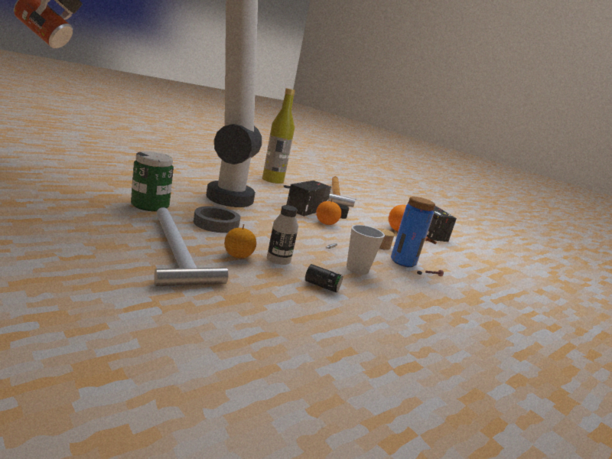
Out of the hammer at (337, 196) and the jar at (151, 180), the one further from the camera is the hammer.
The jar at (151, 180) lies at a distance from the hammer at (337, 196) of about 593 millimetres.
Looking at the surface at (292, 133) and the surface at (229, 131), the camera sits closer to the surface at (229, 131).
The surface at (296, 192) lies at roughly 1125 millimetres from the camera.
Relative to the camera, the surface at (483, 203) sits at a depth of 1848 millimetres.
